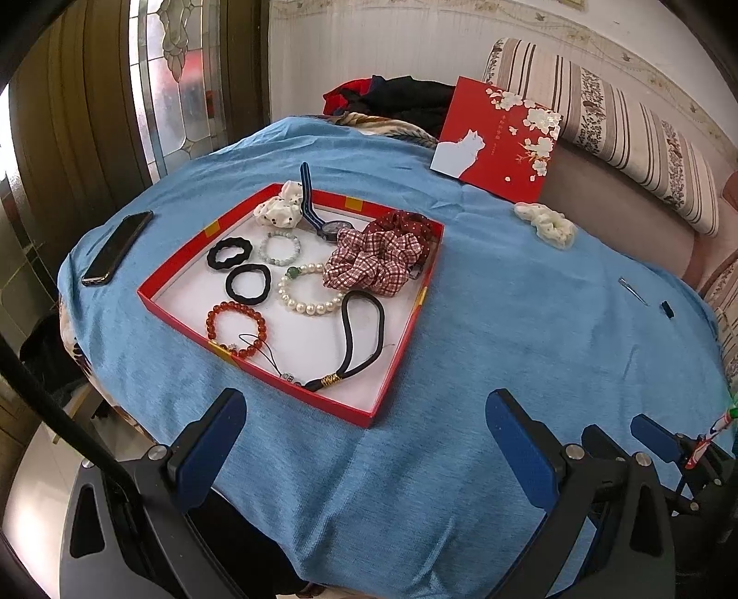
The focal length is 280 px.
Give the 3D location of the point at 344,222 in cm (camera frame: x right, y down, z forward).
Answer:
(-2.8, -10.6, 34.0)

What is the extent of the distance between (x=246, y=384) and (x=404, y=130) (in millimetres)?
671

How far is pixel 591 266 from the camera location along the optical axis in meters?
0.381

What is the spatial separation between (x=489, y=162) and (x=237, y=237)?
19.01 inches

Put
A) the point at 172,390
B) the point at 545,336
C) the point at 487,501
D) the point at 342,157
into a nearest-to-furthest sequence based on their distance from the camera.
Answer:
1. the point at 487,501
2. the point at 172,390
3. the point at 545,336
4. the point at 342,157

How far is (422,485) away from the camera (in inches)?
6.62

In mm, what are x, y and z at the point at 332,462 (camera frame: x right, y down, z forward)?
(-24, 107, 176)

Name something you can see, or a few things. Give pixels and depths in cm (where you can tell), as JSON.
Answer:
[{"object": "plaid scrunchie", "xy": [374, 259], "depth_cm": 26.2}, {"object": "cream scrunchie", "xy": [545, 222], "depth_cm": 40.2}, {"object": "red tray", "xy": [400, 344]}, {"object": "pearl bracelet", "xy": [306, 294]}, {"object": "black phone", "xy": [118, 249]}, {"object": "red box lid", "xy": [500, 138], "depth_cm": 44.6}]

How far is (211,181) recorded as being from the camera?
43.5 cm

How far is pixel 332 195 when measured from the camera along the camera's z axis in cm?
36.9

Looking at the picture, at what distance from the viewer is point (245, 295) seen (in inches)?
10.22

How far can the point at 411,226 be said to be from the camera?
28.9 cm

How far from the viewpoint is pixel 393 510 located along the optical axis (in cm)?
15.6

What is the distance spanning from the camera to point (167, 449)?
62mm

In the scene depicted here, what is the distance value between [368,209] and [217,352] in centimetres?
25.9

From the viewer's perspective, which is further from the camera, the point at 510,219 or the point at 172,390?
the point at 510,219

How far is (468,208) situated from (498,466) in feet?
1.327

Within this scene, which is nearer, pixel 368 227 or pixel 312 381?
pixel 312 381
